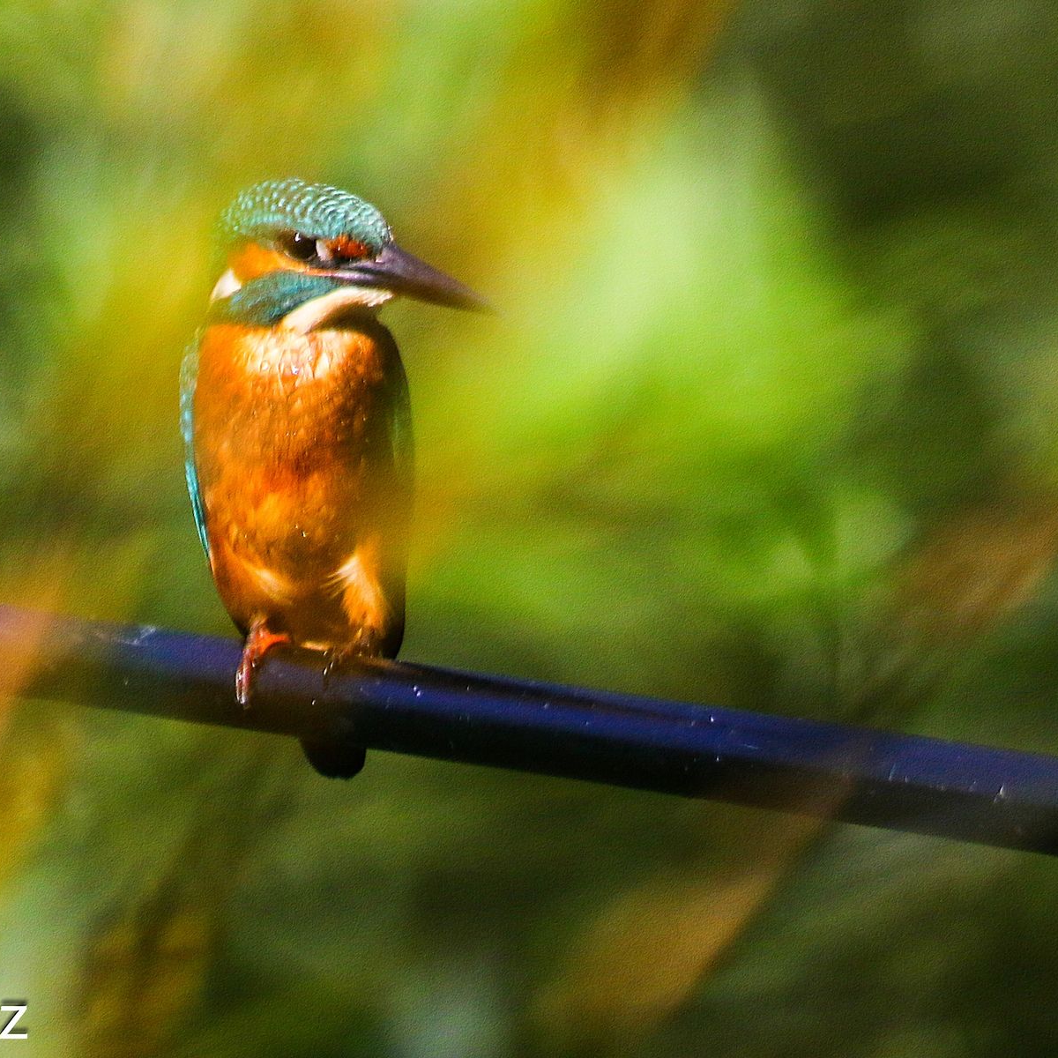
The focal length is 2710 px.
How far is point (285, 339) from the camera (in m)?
0.596
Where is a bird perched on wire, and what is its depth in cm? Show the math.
Pixel: (307, 428)
Opposite edges: (303, 183), (319, 771)
Apparent span = sqrt((319 - 303)**2 + (771 - 183)**2) = 588 px
Actual span ~ 12.9 cm
Distance from the camera = focal length * actual span / apparent span = 2710 * 12.9 / 588 = 59.5 cm
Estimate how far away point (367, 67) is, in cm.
53.5
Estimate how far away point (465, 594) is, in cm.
51.4
